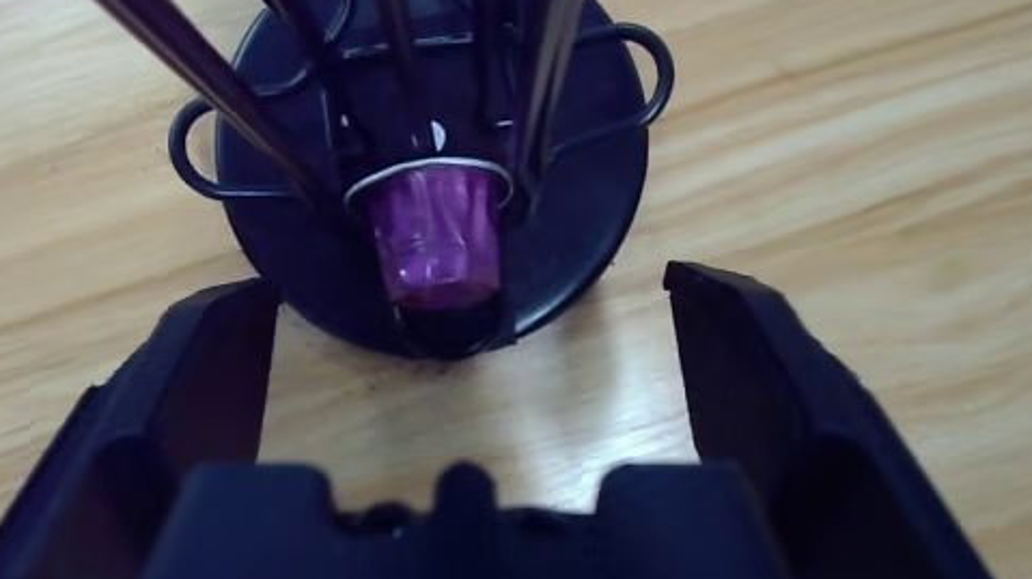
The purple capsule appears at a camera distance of 13 centimeters.
